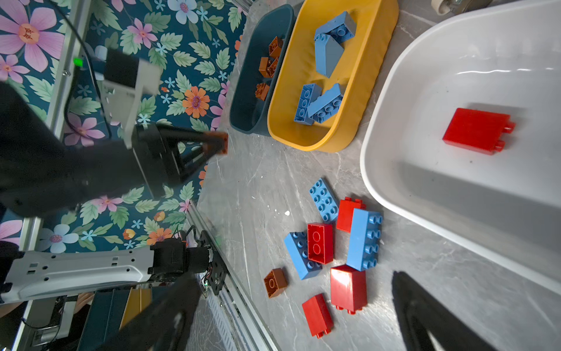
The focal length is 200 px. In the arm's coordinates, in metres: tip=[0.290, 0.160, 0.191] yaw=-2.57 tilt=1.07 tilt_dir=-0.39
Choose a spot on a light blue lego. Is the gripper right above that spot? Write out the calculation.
Light blue lego: pixel (365, 232)
Spot straight below the gripper: (411, 263)
Error right in the picture ≈ -0.032 m
Error up in the picture ≈ 0.030 m
Picture right, in the arm's axes = (cos(yaw), sin(yaw)) = (cos(-2.57), sin(-2.57)) = (-0.841, -0.541)
Picture up, in the arm's axes = (-sin(yaw), cos(yaw)) = (0.541, -0.841)
Move = error right × picture right + error up × picture up = -0.032 × (-0.841, -0.541) + 0.030 × (0.541, -0.841) = (0.043, -0.008) m
Target = tip + move = (0.290, 0.160) + (0.043, -0.008) = (0.333, 0.152) m
Length of the move = √(0.043² + (-0.008)²) = 0.044 m
Lined up (within 0.02 m)? 0.044 ≥ 0.02, so no
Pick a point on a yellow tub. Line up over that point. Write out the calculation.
Yellow tub: pixel (328, 137)
Spot straight below the gripper: (411, 263)
Error right in the picture ≈ -0.047 m
Error up in the picture ≈ 0.135 m
Picture right, in the arm's axes = (cos(yaw), sin(yaw)) = (cos(-2.57), sin(-2.57)) = (-0.841, -0.541)
Picture up, in the arm's axes = (-sin(yaw), cos(yaw)) = (0.541, -0.841)
Move = error right × picture right + error up × picture up = -0.047 × (-0.841, -0.541) + 0.135 × (0.541, -0.841) = (0.113, -0.088) m
Target = tip + move = (0.290, 0.160) + (0.113, -0.088) = (0.403, 0.072) m
Length of the move = √(0.113² + (-0.088)²) = 0.143 m
Lined up to begin with (within 0.02 m)? 0.143 ≥ 0.02, so no
